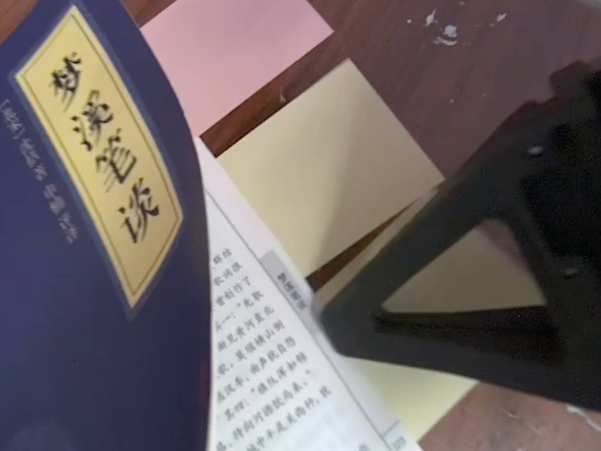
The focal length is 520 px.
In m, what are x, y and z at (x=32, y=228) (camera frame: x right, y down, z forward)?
(-0.089, 0.001, 0.159)

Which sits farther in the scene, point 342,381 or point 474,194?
point 342,381

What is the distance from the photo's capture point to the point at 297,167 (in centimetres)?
19.7

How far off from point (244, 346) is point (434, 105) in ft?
0.382

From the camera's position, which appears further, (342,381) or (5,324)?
(342,381)

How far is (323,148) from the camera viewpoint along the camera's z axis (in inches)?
7.95

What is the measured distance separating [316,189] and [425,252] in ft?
0.184

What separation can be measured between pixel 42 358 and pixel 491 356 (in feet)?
0.419

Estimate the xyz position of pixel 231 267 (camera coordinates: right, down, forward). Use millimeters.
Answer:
(-25, 14, 180)

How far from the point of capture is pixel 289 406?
17.0cm

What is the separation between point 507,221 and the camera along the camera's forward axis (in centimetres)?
13.6

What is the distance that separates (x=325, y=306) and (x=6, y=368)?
102mm

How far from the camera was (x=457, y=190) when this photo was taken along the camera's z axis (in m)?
0.140

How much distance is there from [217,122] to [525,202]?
0.359 ft

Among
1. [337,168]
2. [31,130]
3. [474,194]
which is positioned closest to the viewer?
[474,194]

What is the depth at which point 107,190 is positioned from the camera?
0.162 meters

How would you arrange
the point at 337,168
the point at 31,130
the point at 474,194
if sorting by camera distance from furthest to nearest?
1. the point at 337,168
2. the point at 31,130
3. the point at 474,194

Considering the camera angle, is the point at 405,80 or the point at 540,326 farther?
the point at 405,80

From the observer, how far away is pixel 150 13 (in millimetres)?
207

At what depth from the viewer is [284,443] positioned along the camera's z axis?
16.6 cm

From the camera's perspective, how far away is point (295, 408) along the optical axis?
0.170 m

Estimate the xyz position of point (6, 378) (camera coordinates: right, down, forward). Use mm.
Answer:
(-91, 45, 148)
